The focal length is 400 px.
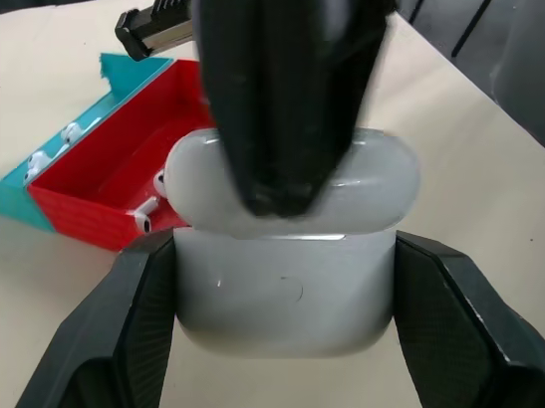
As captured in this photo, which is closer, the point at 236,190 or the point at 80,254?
the point at 236,190

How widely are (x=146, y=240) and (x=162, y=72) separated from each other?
281 mm

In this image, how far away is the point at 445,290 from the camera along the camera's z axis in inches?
2.73

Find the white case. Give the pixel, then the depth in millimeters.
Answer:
[285,306], 82 millimeters

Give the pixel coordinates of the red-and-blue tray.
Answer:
(88, 201)

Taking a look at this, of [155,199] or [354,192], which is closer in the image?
[354,192]

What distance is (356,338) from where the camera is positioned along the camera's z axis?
8.3 centimetres

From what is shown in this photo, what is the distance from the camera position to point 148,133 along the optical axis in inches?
12.93

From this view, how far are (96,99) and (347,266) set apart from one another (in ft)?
1.311

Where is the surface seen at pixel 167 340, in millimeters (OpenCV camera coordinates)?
(-22, 28, 79)

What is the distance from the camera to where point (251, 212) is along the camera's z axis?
77mm

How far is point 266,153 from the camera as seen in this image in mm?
70

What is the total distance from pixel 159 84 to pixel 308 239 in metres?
0.290

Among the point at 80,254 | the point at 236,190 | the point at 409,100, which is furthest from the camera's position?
the point at 409,100

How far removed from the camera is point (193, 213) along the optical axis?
3.11 inches

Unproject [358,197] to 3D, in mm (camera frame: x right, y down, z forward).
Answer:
(17, -1, 78)

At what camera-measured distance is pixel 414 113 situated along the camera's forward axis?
34.1 cm

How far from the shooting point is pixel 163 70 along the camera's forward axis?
334 mm

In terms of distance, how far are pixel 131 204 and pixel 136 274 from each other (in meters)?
0.209
